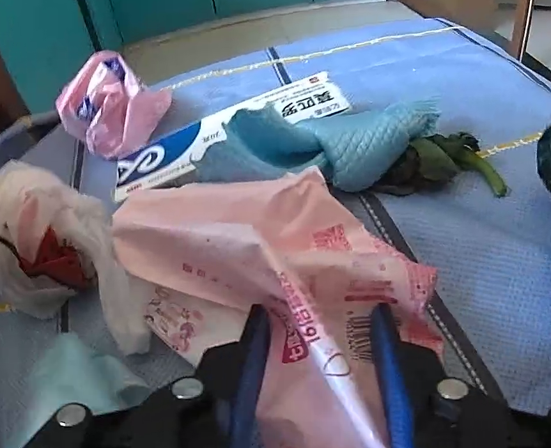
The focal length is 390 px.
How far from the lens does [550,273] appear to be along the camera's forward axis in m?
0.135

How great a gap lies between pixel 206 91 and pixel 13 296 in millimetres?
194

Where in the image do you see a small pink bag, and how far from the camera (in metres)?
[110,107], 0.223 metres

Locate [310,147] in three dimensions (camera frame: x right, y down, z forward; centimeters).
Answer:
(1.4, -3.2, 16.4)

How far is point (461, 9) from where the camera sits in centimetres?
113.1

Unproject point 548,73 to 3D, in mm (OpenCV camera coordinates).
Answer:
(898, -510, 1010)

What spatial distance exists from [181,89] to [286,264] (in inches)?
8.98

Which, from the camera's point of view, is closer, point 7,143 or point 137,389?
point 137,389

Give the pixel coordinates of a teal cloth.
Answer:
(333, 140)

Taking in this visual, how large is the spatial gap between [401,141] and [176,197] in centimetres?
10.0

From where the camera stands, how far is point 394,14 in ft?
4.672

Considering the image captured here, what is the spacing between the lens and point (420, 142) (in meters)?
0.171

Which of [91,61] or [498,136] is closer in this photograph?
[498,136]

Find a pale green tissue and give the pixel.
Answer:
(77, 375)

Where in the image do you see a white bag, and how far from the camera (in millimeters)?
(27, 235), 142 millimeters

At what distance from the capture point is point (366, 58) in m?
0.275

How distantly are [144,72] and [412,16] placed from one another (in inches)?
43.11

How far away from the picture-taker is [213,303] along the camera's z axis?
12.5 cm

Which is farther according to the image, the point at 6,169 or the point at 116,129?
the point at 116,129

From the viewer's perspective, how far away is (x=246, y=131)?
0.473 ft

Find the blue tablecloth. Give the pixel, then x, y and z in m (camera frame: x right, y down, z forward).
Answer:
(494, 318), at (0.083, 0.037, 0.132)

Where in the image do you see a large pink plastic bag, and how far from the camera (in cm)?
(307, 268), 10.5 cm

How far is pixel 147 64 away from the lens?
4.555 ft
